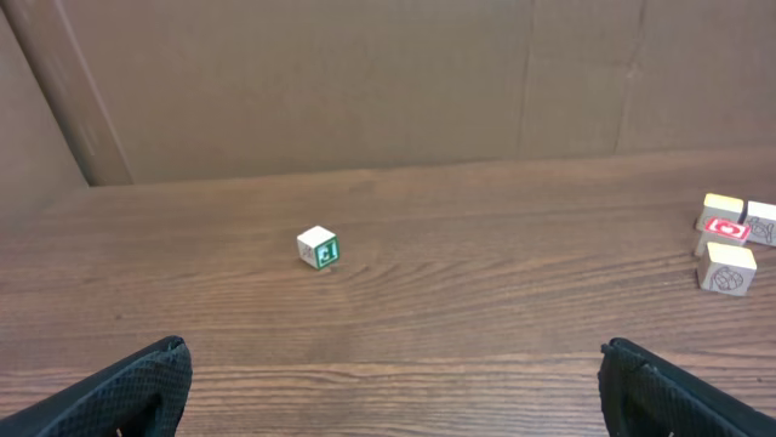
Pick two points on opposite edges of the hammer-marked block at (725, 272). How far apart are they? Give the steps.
Real span ≈ 4.0 cm
Edge pixels: (722, 291), (731, 245)
Span in pixels = √((731 − 722)² + (291 − 245)²) = 47 px
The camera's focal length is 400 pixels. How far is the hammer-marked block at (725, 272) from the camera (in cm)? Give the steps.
Distance from the camera = focal length × real span / span in pixels = 400 × 4.0 / 47 = 34.0 cm
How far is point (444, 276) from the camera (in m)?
0.379
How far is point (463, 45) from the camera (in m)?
0.539
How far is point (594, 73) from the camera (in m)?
0.546
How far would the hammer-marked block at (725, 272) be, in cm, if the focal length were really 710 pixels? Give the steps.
Distance from the camera = focal length × real span / span in pixels = 710 × 4.0 / 47 = 60.4 cm
